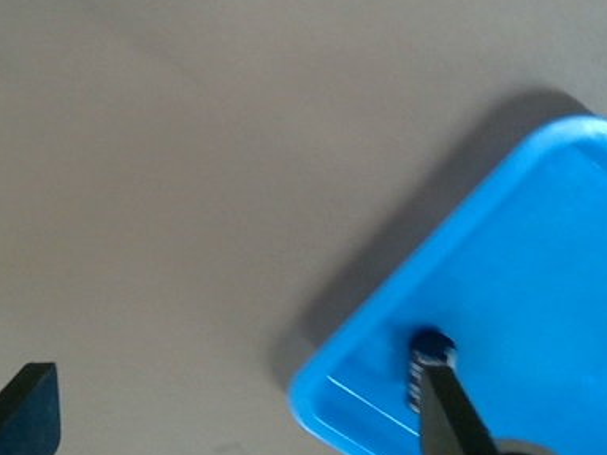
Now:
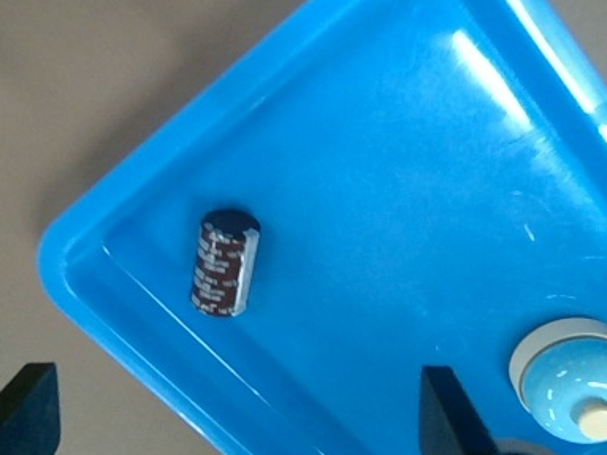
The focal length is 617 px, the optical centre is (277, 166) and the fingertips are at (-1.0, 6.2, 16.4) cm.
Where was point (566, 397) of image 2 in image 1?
out of view
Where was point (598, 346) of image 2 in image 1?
out of view
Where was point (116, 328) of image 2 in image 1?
[356, 440]
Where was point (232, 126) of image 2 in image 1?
[428, 280]
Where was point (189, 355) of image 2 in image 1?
[411, 447]
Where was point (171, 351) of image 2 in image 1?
[398, 447]
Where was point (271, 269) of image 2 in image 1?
[464, 369]
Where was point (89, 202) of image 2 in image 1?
[323, 355]
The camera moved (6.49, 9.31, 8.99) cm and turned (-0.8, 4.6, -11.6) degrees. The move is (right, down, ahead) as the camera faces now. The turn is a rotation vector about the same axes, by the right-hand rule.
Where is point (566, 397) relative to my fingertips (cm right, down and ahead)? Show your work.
Match in image 1: out of view, so can't triangulate
Estimated depth ≈ 30.6 cm
Right of the camera ≈ 14.5 cm
Down from the camera ≈ 11.6 cm
From the fingertips = (right, down, depth) − fingertips = (14.5, 11.6, 30.6) − (-1.0, 6.2, 16.4) = (15.5, 5.4, 14.2) cm
Between the fingers? no
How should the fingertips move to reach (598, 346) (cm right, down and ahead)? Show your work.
Match in image 1: out of view, so can't triangulate
Estimated depth ≈ 31.0 cm
Right of the camera ≈ 16.3 cm
Down from the camera ≈ 9.1 cm
From the fingertips = (right, down, depth) − fingertips = (16.3, 9.1, 31.0) − (-1.0, 6.2, 16.4) = (17.3, 2.9, 14.6) cm
Between the fingers? no
